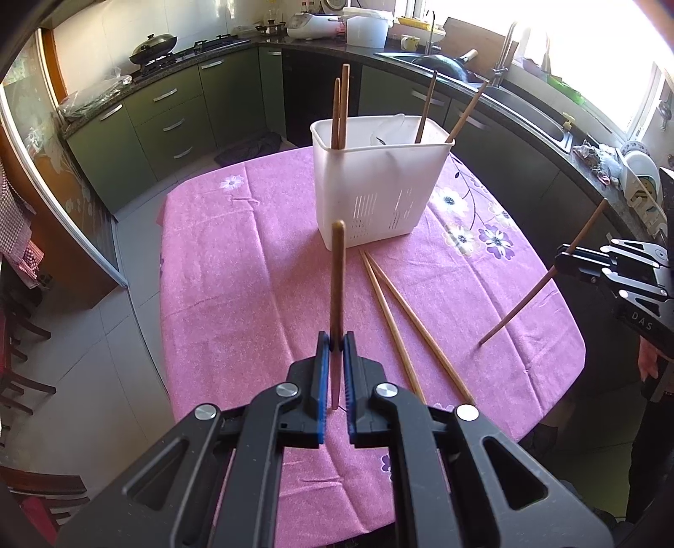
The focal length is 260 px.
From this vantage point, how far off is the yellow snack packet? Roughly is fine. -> The camera can't see the yellow snack packet from here.
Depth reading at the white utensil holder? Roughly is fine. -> 25 cm
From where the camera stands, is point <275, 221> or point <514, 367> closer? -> point <514, 367>
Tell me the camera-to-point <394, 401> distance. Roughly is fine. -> 7 cm
